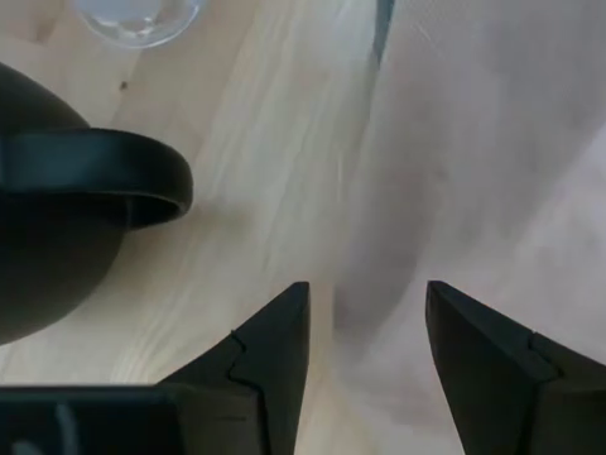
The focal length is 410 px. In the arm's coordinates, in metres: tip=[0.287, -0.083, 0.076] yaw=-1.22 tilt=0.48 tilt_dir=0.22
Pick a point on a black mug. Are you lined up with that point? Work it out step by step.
Black mug: at (44, 185)
Where the gripper would land: (344, 296)
Gap right in the picture ≈ -0.085 m
Gap up in the picture ≈ 0.031 m
Picture right, in the arm's axes = (cos(yaw), sin(yaw)) = (cos(-1.22), sin(-1.22)) = (0.344, -0.939)
Picture up, in the arm's axes = (-sin(yaw), cos(yaw)) = (0.939, 0.344)
Move = gap right × picture right + gap up × picture up = -0.085 × (0.344, -0.939) + 0.031 × (0.939, 0.344) = (0.000, 0.090) m
Target = tip + move = (0.287, -0.083) + (0.000, 0.090) = (0.287, 0.007) m
Distance to move = √(0.000² + 0.090²) = 0.090 m
Lined up (within 0.02 m)? 0.090 ≥ 0.02, so no
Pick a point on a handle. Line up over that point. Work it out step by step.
Handle: at (86, 162)
Where the gripper would land: (344, 296)
Gap right in the picture ≈ -0.076 m
Gap up in the picture ≈ 0.037 m
Picture right, in the arm's axes = (cos(yaw), sin(yaw)) = (cos(-1.22), sin(-1.22)) = (0.344, -0.939)
Picture up, in the arm's axes = (-sin(yaw), cos(yaw)) = (0.939, 0.344)
Move = gap right × picture right + gap up × picture up = -0.076 × (0.344, -0.939) + 0.037 × (0.939, 0.344) = (0.009, 0.084) m
Target = tip + move = (0.287, -0.083) + (0.009, 0.084) = (0.296, 0.001) m
Distance to move = √(0.009² + 0.084²) = 0.084 m
Lined up already (within 0.02 m)? 0.084 ≥ 0.02, so no
